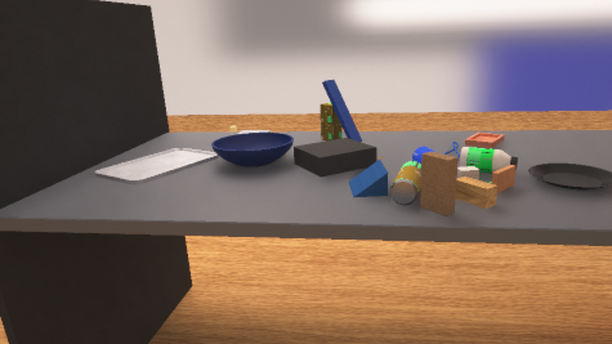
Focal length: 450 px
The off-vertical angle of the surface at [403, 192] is 0°.
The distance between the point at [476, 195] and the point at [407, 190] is 128 millimetres.
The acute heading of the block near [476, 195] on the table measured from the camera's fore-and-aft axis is 32°.
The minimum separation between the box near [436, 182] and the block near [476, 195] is 59 millimetres.
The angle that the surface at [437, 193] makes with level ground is 90°.
